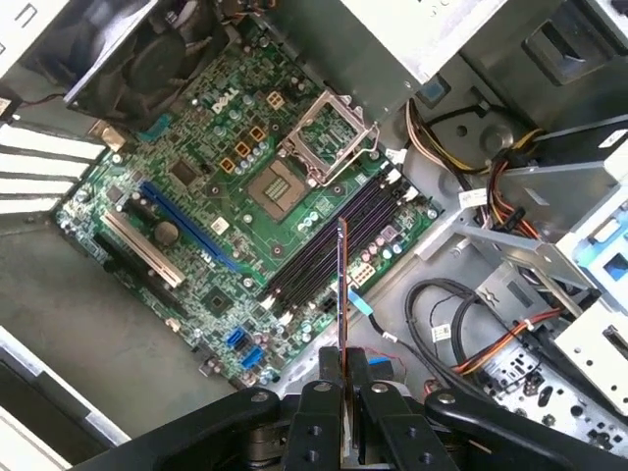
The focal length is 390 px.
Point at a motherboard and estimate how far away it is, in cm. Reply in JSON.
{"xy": [212, 215], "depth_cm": 34.1}
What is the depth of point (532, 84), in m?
0.288
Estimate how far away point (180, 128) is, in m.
0.332
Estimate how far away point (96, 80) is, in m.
0.195
